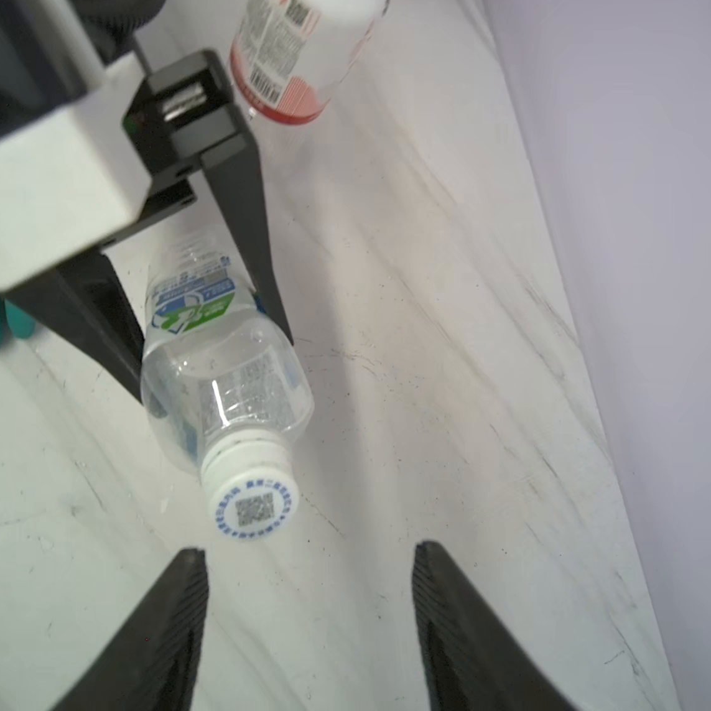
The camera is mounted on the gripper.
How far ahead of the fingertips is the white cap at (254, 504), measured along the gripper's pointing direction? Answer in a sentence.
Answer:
In the pointing direction, the distance still to close between the jaws and the white cap at (254, 504) is 3 centimetres.
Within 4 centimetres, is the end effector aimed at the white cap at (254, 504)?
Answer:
Yep
